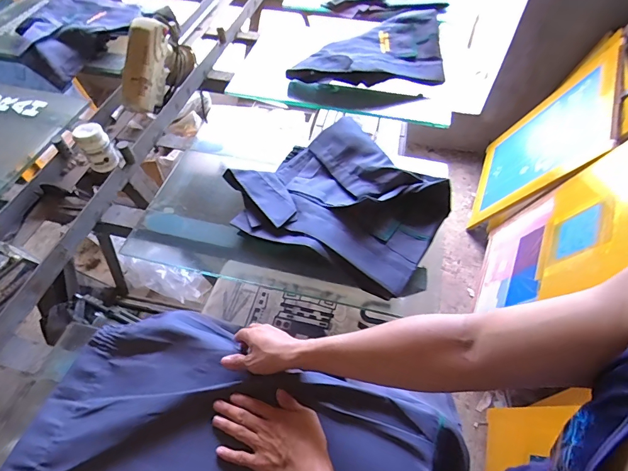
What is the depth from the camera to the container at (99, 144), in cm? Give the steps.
Opposite edges: (82, 124), (111, 171)
Actual span parallel to the image plane: about 12.4 cm
Span in the image = sqrt((111 - 82)^2 + (171 - 124)^2) = 55 px
Focal length: about 380 px
Distance = focal length * actual span / span in the image = 380 * 12.4 / 55 = 85.7 cm
